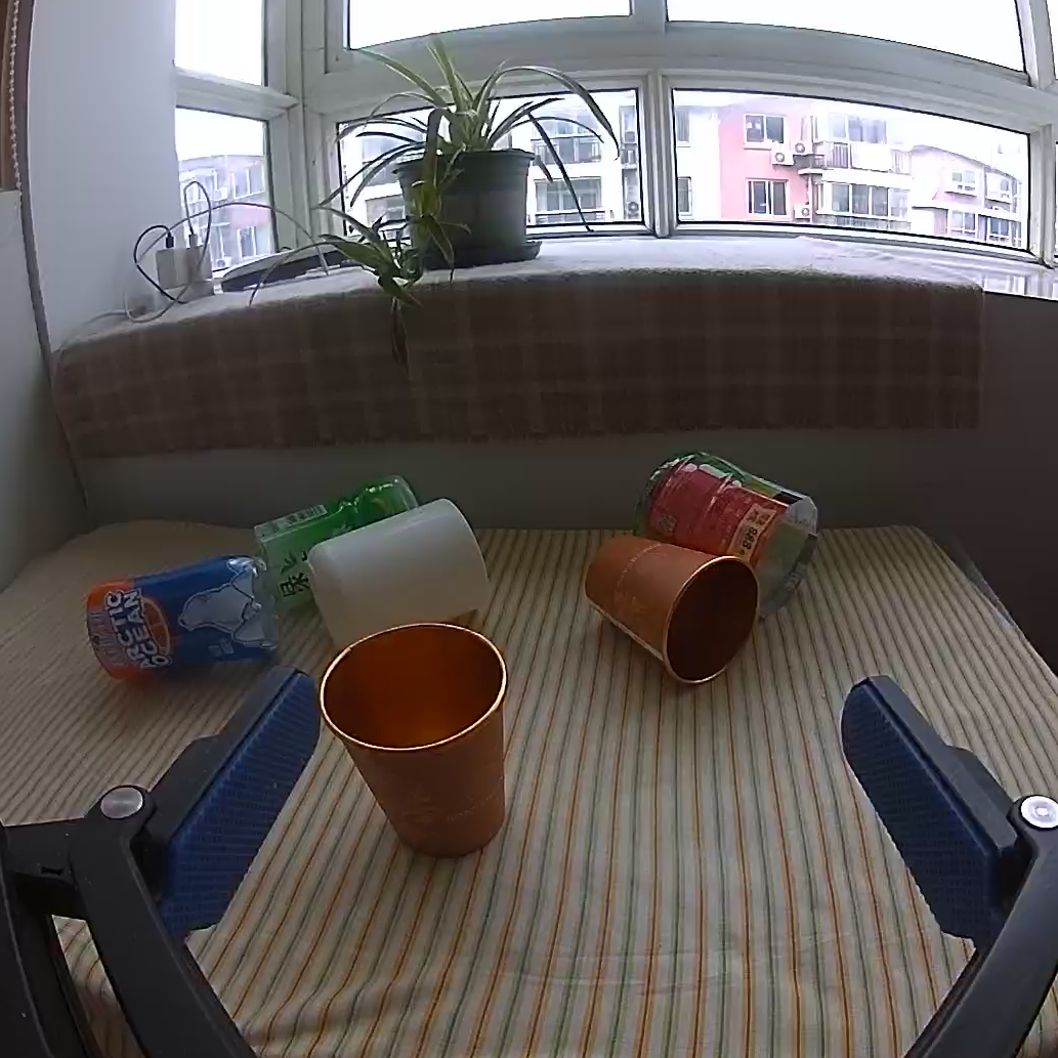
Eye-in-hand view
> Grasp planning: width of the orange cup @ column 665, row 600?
2.3 inches
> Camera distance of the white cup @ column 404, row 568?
Depth: 13.7 inches.
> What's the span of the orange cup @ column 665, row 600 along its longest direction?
close to 3.8 inches
